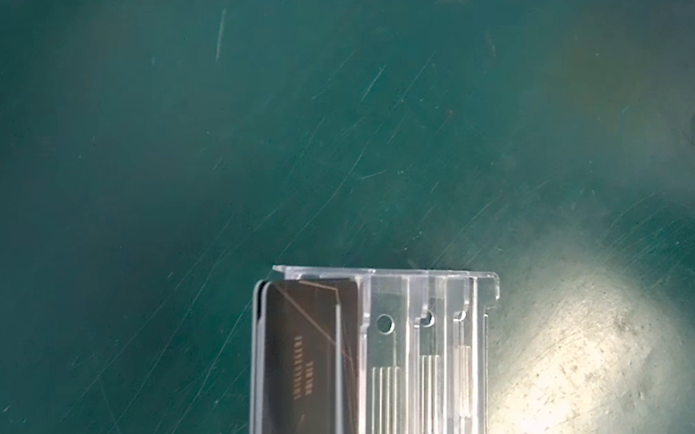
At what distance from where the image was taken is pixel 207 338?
203mm

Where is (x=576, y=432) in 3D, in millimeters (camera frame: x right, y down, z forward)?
(112, 99, 236)

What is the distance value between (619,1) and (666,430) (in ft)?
0.694

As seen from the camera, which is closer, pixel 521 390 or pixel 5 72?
pixel 5 72

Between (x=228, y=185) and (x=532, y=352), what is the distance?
16.5cm

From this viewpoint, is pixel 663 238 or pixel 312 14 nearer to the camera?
pixel 312 14

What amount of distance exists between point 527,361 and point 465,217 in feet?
0.237

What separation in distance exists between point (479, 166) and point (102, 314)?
7.23 inches

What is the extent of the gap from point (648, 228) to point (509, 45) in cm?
11.6

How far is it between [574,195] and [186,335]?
19.9 centimetres

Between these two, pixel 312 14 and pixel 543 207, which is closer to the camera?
pixel 312 14

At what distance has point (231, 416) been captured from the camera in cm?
20.4

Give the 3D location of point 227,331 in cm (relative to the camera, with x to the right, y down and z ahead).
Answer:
(-5.3, 4.7, 20.4)

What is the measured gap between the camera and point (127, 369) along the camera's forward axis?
7.72 inches

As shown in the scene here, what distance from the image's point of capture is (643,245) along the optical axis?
0.246 meters

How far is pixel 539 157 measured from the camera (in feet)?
0.776

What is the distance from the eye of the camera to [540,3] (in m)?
0.239

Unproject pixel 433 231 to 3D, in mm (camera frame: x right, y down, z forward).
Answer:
(41, 6, 224)

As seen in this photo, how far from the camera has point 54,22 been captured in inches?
7.63

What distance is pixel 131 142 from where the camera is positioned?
19.8 cm

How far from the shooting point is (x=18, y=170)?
189 mm
